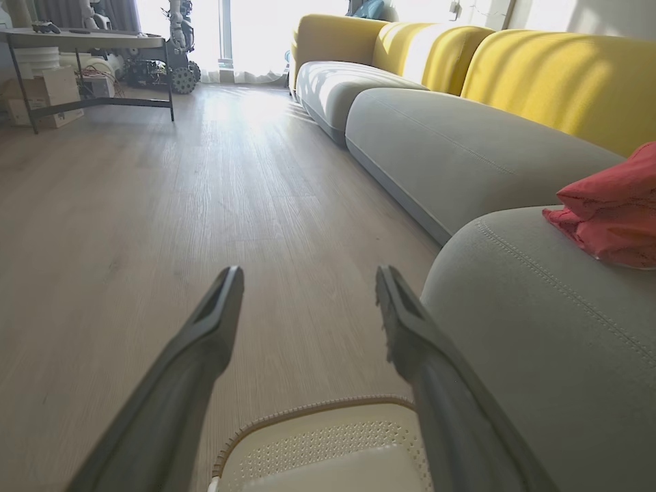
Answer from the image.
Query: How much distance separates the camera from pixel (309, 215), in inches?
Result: about 47.5 in
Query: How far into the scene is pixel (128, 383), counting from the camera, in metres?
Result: about 0.606 m
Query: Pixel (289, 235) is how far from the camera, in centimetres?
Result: about 108.3 cm
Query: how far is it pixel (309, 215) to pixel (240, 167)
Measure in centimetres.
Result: about 53.7 cm
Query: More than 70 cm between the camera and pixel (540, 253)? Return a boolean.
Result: false
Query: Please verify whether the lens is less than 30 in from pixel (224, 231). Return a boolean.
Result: false
